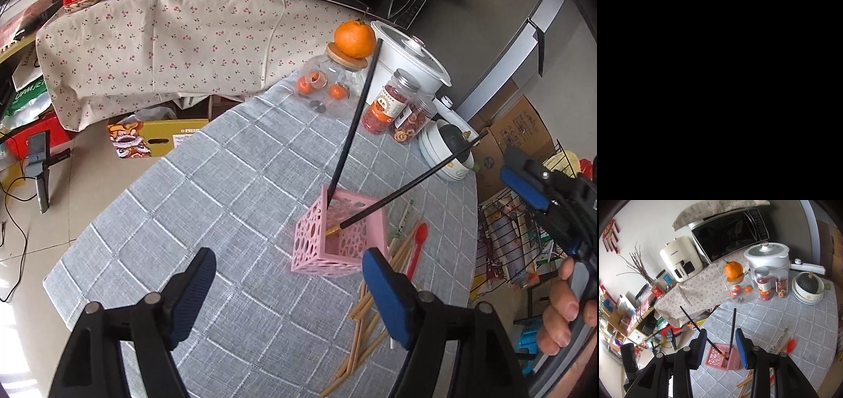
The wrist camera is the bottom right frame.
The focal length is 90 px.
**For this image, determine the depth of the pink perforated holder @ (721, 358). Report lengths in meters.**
0.302 m

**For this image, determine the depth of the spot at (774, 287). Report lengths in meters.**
0.374 m

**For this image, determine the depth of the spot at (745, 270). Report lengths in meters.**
0.601 m

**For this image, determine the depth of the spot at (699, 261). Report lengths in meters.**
0.576 m

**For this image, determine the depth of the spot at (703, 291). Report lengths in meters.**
0.666 m

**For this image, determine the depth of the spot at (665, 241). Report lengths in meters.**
0.568 m

